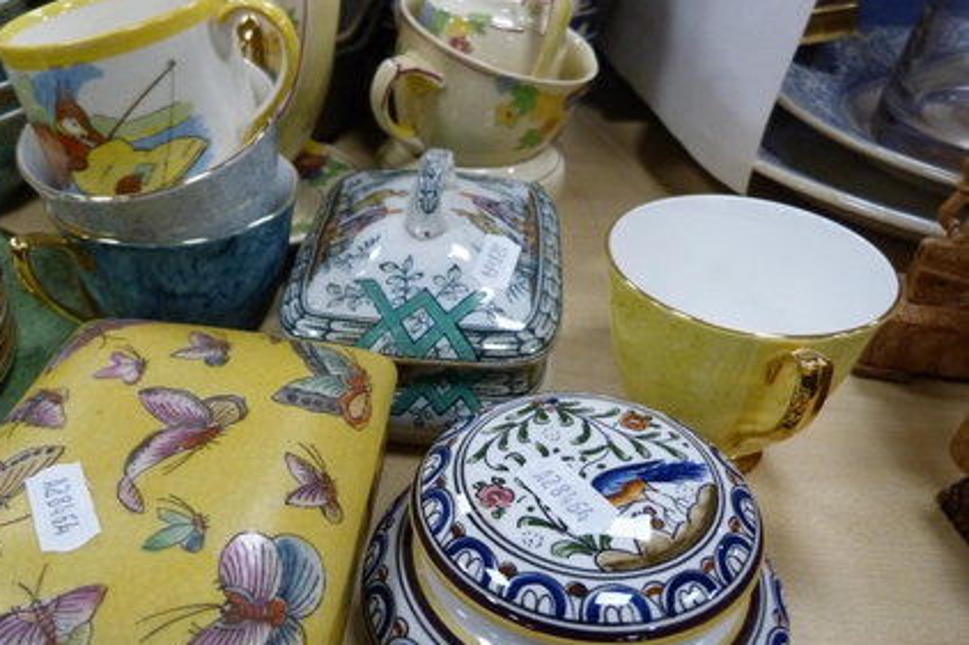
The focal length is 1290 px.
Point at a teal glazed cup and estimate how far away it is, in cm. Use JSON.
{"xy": [171, 269], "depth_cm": 46.3}
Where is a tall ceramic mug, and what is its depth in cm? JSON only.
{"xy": [141, 86], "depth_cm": 42.6}
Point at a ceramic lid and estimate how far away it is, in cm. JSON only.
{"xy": [586, 522], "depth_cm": 35.4}
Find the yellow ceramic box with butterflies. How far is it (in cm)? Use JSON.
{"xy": [143, 570], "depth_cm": 34.7}
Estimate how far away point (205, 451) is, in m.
0.378
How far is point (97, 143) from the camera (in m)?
0.437
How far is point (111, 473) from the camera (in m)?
0.371
